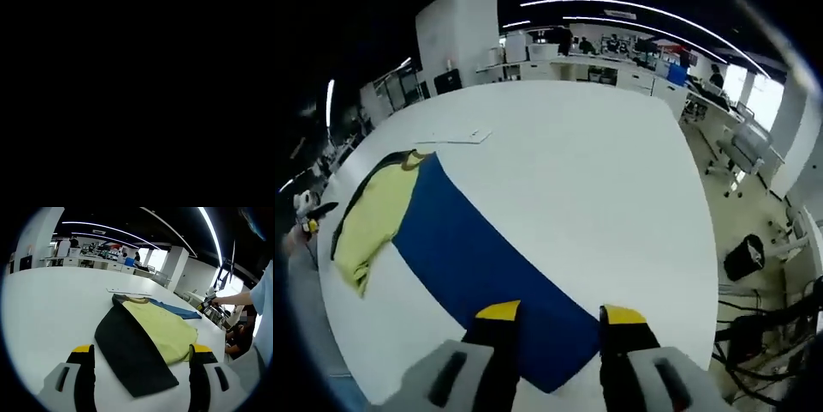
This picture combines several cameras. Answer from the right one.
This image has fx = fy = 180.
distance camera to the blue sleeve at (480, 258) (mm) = 182
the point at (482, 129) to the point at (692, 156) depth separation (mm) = 58
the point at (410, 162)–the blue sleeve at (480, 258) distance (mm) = 347
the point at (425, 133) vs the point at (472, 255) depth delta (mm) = 223
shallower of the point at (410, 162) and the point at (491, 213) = point at (491, 213)
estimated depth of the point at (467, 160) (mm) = 291
